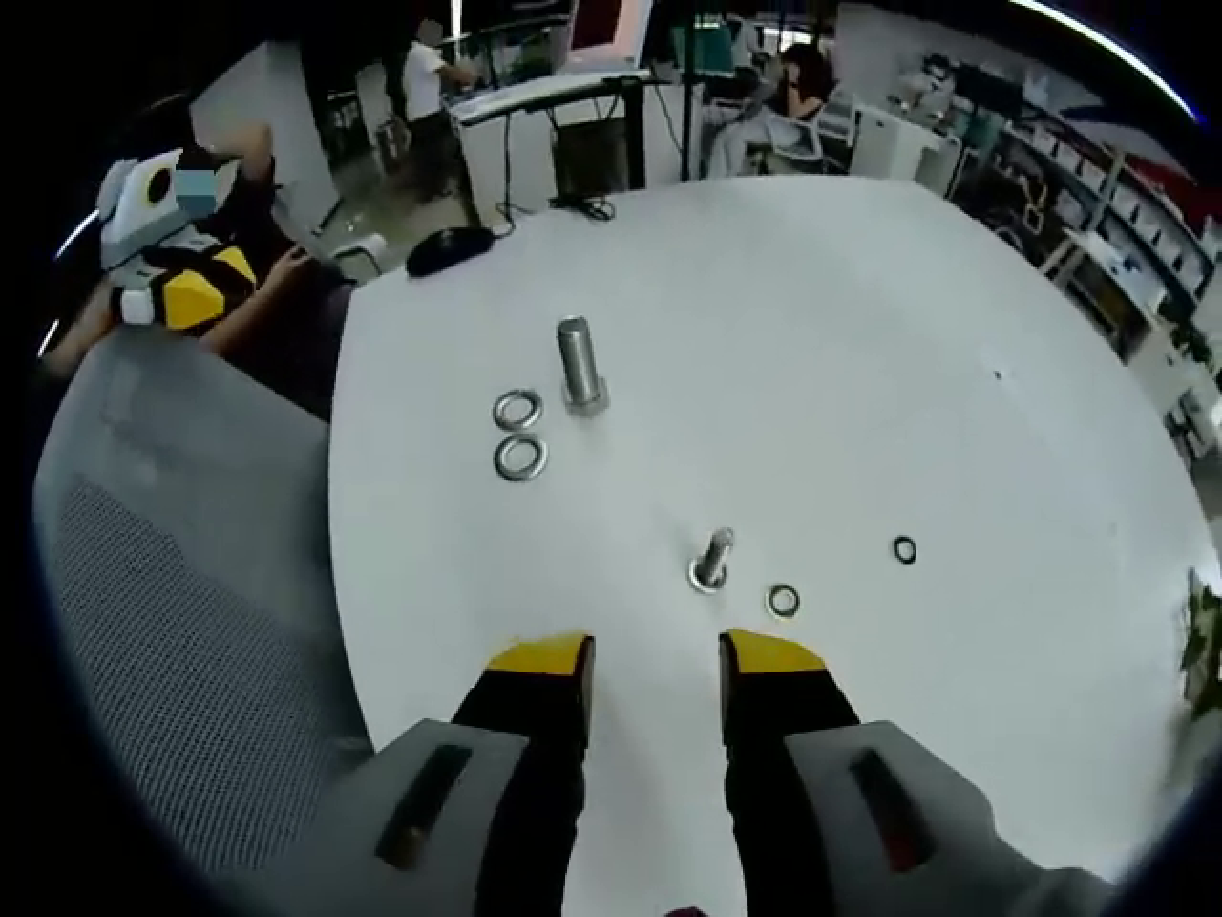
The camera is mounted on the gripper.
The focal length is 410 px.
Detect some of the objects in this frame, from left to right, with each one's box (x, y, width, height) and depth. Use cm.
white desk: [330, 176, 888, 741], 26.1 cm
black computer mouse: [405, 227, 90, 50], 38.8 cm
white desk: [449, 71, 254, 154], 126.7 cm
silver metal washer: [493, 390, 51, 42], 27.0 cm
large silver bolt: [556, 317, 53, 99], 25.2 cm
large silver bolt: [687, 527, 46, 67], 18.9 cm
gray mesh chair: [762, 117, 65, 57], 167.6 cm
silver metal washer: [766, 583, 34, 36], 19.8 cm
small black ring: [892, 535, 24, 30], 20.8 cm

